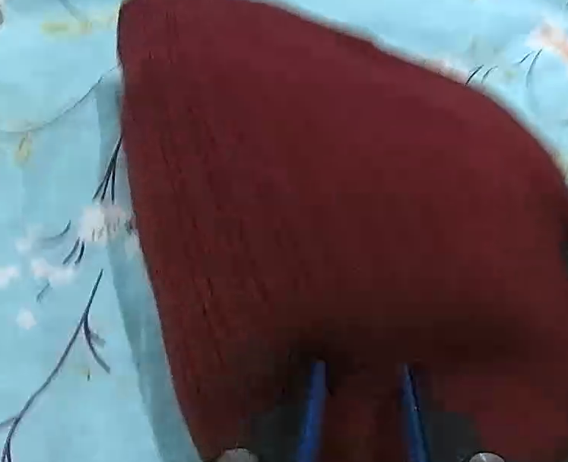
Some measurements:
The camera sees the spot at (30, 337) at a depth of 152 mm.
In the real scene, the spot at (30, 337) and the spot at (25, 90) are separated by 141 mm, point to point.
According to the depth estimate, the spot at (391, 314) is 138 mm from the camera.
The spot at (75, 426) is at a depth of 138 mm.
